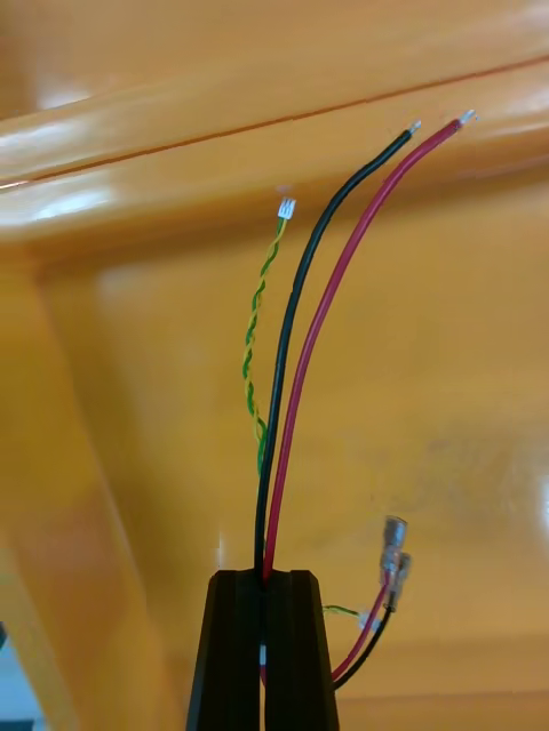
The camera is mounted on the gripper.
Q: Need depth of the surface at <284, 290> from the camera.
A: 189 millimeters
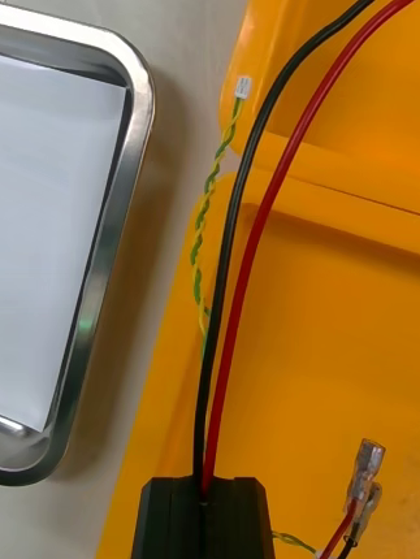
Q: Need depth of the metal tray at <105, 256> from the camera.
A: 267 millimeters
